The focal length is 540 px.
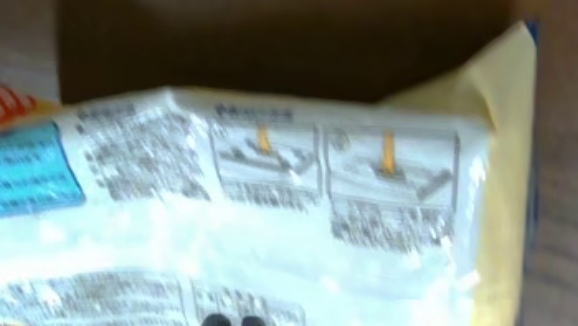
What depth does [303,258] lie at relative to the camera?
0.509 feet

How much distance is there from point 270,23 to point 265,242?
0.07 meters

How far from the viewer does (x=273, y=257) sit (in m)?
0.16

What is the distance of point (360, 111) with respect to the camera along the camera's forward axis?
0.13 metres

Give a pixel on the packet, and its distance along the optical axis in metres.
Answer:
(222, 247), 0.165 metres

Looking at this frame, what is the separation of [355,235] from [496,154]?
0.04 m

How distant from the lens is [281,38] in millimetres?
168

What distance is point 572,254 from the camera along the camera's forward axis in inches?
6.83

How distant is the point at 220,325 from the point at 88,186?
0.09 meters

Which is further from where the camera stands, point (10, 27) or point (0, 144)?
point (10, 27)

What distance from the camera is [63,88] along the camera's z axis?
202 millimetres

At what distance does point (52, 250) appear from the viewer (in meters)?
0.18

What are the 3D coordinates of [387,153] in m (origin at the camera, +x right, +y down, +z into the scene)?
(0.023, -0.002, 0.130)

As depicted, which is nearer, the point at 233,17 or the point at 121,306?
the point at 233,17

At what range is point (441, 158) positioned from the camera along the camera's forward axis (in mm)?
127

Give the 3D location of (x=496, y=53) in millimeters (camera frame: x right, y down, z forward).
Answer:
(47, -25, 128)

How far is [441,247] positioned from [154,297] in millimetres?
101

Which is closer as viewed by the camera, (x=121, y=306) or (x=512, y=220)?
(x=512, y=220)
